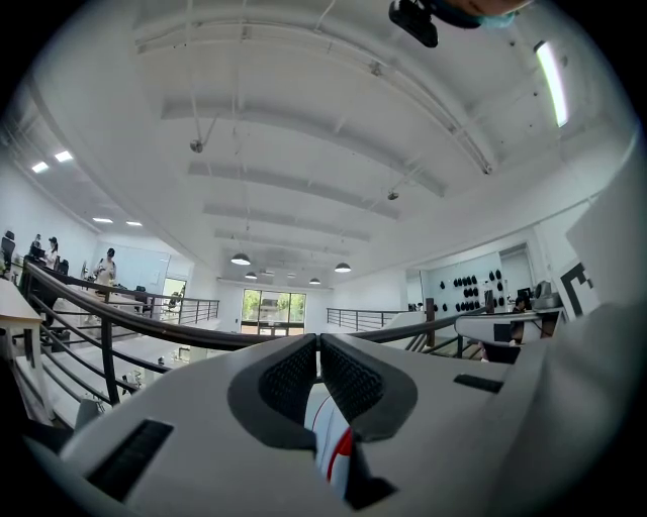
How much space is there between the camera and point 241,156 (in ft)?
4.12

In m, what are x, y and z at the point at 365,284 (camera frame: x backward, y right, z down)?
(-3.043, 0.907, 0.502)

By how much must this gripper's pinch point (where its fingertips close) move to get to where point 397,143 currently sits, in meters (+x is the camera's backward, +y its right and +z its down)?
(-0.939, 0.655, -1.066)

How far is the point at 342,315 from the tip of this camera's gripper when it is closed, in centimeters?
371.6

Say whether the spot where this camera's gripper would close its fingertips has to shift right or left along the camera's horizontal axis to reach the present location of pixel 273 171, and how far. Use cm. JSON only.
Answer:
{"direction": "left", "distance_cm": 53.6}

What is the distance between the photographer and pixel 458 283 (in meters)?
2.07

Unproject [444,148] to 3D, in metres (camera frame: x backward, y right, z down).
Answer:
(-0.960, 1.105, -1.004)

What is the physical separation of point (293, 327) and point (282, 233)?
267.8 cm

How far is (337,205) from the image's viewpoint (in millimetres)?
2039

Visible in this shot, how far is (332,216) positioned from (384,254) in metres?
1.14

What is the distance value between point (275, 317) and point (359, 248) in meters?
2.82

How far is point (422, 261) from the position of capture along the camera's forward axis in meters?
1.88

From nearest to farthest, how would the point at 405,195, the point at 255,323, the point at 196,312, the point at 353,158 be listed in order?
the point at 353,158 < the point at 405,195 < the point at 196,312 < the point at 255,323

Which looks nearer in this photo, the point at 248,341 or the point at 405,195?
the point at 248,341

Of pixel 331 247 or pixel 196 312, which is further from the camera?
pixel 331 247

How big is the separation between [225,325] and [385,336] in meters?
4.07

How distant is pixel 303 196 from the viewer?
1.88m

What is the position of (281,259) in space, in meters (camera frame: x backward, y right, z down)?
(-3.649, -0.976, -0.025)

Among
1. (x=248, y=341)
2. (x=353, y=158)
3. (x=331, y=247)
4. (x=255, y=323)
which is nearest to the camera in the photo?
(x=248, y=341)

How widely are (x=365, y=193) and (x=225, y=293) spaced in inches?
148.09

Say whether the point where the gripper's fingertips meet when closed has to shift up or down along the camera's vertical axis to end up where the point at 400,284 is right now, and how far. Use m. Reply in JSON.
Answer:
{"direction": "down", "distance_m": 0.347}

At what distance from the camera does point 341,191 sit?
1.81m

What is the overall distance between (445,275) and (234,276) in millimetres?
4551

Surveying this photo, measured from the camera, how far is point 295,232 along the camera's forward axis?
8.786 feet

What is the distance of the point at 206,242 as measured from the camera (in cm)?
236.8

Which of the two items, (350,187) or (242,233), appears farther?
(242,233)

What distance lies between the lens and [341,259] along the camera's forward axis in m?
3.62
